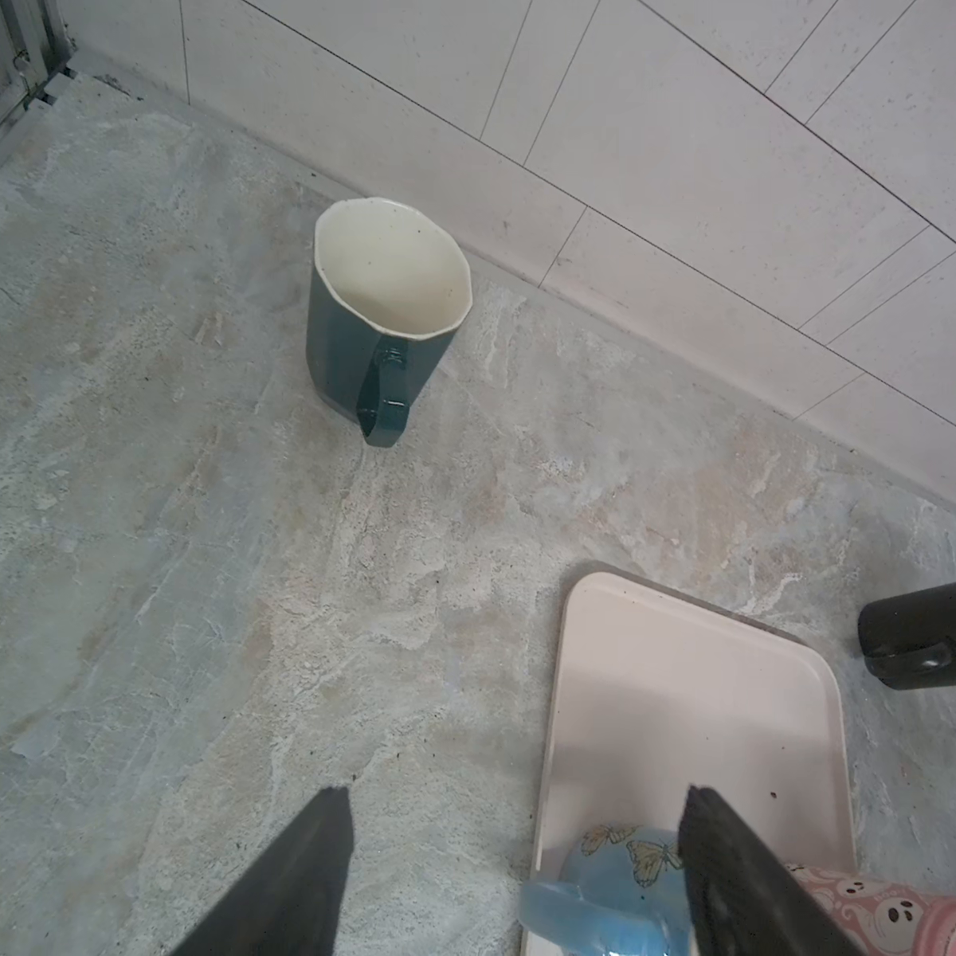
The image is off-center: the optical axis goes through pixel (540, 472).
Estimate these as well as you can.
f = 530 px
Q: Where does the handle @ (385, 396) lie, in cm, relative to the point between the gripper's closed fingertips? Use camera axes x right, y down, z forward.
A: (-6.5, -10.3, 17.4)
